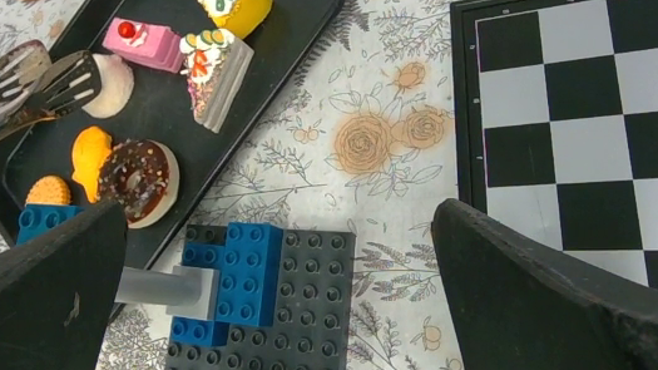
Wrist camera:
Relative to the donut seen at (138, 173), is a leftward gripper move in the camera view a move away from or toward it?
toward
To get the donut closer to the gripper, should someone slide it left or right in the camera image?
right
